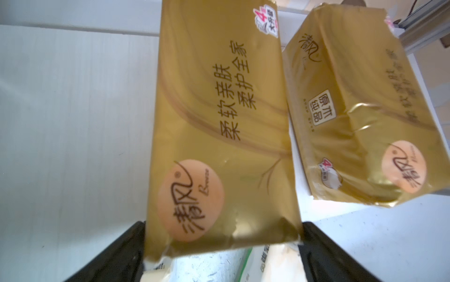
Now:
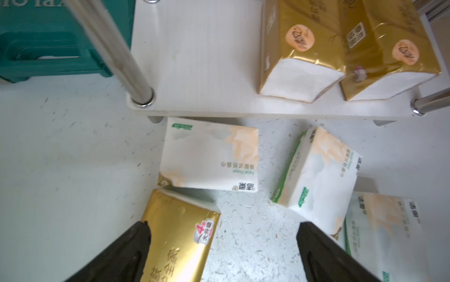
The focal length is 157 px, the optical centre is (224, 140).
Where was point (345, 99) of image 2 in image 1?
[311, 195]
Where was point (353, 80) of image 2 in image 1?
[320, 177]
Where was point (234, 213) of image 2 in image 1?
out of view
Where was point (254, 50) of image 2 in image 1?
hidden
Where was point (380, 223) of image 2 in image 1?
out of view
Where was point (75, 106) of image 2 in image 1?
out of view
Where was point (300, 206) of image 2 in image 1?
out of view
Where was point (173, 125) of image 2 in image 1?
out of view
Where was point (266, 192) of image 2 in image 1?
out of view
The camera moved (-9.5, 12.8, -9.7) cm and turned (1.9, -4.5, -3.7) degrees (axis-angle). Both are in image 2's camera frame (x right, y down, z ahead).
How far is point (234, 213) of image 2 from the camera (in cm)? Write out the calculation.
In image 1: out of view, so can't triangulate
Depth by eye ~ 25.1 cm
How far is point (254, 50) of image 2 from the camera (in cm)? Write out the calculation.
In image 1: hidden, so can't triangulate
Depth by eye ~ 24.7 cm
